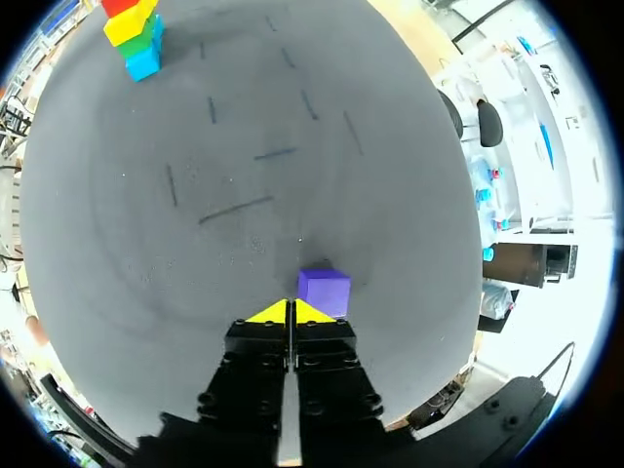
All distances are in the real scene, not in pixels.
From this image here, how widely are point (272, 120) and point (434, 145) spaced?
0.604 ft

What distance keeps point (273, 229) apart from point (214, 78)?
15.4 centimetres

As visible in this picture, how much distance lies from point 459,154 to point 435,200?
9.5cm

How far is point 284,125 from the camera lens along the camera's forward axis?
0.16 m

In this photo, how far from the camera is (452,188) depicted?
195mm

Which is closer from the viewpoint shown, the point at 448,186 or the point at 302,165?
the point at 302,165

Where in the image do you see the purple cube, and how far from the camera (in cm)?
[324, 291], 13.1 cm

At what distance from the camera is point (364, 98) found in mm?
172

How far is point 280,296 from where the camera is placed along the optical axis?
0.516 feet

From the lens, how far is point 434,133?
190 mm

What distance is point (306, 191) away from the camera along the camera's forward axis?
16.1 centimetres

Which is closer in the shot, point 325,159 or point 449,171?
point 325,159

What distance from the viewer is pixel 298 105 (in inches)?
6.28

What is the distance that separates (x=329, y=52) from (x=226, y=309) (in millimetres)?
277

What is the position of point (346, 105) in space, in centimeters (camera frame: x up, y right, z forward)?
(11.6, 4.6, 16.8)

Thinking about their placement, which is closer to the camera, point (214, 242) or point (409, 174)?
point (214, 242)

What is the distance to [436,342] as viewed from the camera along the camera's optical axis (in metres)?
0.20

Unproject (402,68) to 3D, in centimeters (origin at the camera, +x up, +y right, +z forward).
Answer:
(20.8, 13.6, 18.4)
